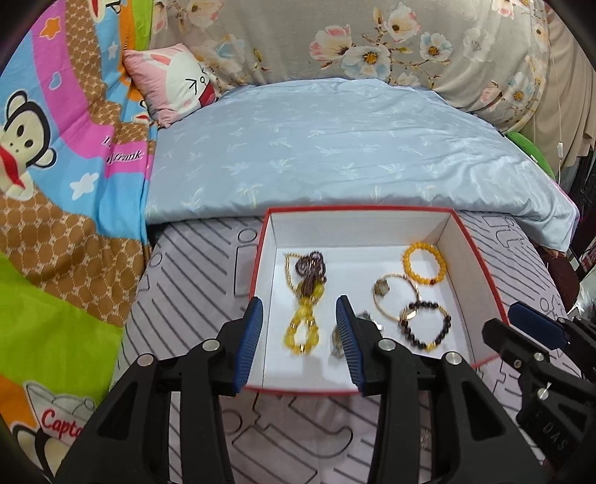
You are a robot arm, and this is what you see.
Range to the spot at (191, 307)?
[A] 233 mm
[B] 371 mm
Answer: [A] 233 mm
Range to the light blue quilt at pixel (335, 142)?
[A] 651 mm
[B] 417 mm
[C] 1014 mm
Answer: [B] 417 mm
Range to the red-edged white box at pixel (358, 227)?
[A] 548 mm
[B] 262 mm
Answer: [B] 262 mm
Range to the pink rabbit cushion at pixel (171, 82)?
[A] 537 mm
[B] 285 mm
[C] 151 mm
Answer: [A] 537 mm
